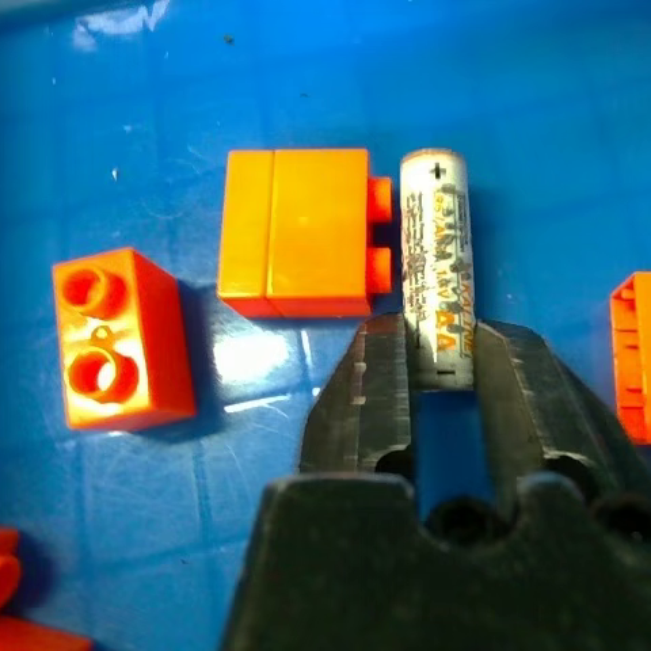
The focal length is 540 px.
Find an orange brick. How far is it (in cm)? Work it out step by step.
Location: (126, 376)
Edge pixels: (60, 349), (184, 331)
Size in pixels = √((184 - 60)² + (349 - 331)²) = 125 px
Actual size ≈ 2.2 cm
Distance = focal length · actual size / size in pixels = 540 · 2.2 / 125 = 9.5 cm
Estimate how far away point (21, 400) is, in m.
0.106
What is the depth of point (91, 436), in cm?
10.5
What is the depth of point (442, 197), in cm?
11.4
